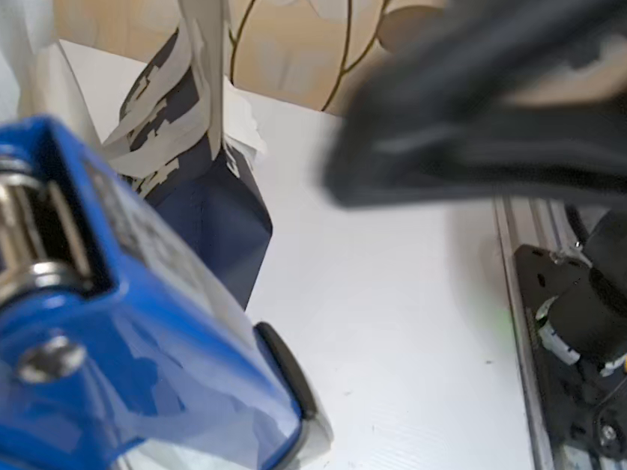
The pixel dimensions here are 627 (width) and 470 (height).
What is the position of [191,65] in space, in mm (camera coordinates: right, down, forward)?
(-75, -93, 301)

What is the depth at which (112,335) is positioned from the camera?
0.062m

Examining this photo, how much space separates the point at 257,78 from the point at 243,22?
7.0 centimetres

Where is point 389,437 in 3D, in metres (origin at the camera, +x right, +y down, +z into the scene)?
(0.053, 0.144, 0.391)

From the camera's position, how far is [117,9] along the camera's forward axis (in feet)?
2.160

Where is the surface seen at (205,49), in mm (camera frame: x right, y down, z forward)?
(-59, -91, 270)

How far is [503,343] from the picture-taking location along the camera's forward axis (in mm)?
494

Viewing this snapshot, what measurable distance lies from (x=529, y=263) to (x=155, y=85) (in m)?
0.406

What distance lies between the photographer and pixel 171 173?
29.6 centimetres

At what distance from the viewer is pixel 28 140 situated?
2.56 inches

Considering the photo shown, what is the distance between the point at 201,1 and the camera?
259 millimetres

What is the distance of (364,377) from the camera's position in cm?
42.1

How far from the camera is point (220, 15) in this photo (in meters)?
0.244

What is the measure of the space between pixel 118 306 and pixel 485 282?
1.687 ft

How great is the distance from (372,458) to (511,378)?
155 millimetres

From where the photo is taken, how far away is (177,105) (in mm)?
312
